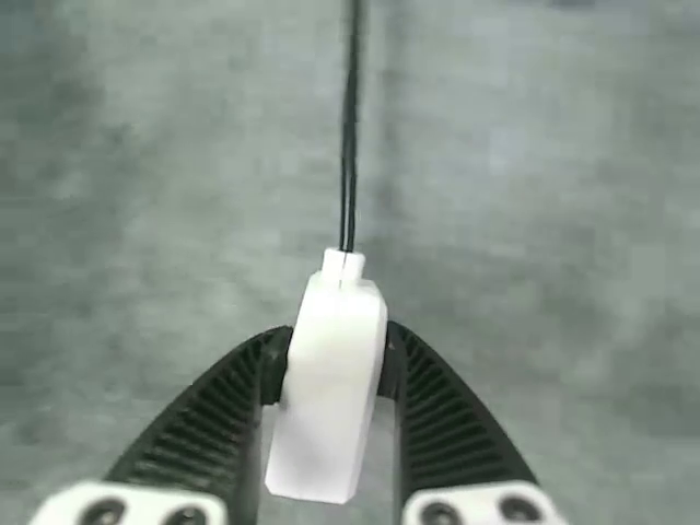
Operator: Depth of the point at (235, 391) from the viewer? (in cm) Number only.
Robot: 10.0
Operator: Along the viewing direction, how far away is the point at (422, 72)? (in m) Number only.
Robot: 0.130
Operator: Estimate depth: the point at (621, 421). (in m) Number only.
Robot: 0.147
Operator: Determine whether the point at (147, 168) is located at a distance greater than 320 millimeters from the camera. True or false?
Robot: false
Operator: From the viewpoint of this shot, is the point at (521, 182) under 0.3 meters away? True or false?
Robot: true
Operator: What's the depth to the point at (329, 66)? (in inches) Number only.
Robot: 5.1
